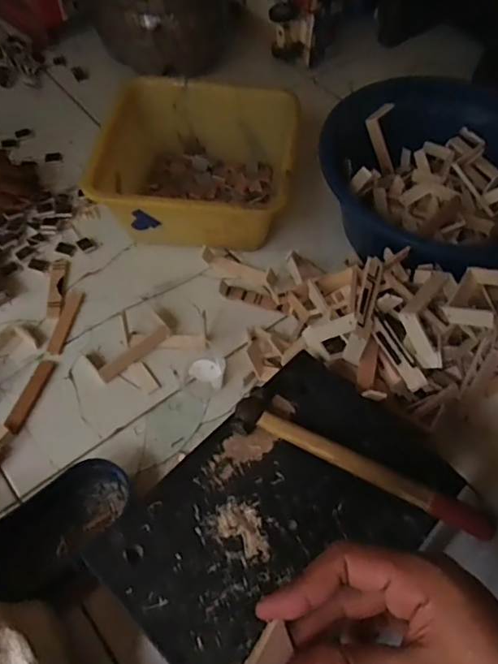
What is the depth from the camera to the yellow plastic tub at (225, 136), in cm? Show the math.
Opposite edges: (87, 165), (294, 165)
Physical span parallel to the image plane ≈ 30.9 cm
Span in pixels = 294 - 87 = 207 px
Focal length ≈ 540 px
Distance = focal length * physical span / span in pixels = 540 * 30.9 / 207 = 80.6 cm
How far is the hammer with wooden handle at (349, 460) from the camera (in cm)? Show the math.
Opposite edges: (238, 403), (490, 538)
Physical span parallel to the image plane ≈ 25.9 cm
Span in pixels = sqrt((490 - 238)^2 + (538 - 403)^2) = 286 px
Distance = focal length * physical span / span in pixels = 540 * 25.9 / 286 = 48.9 cm
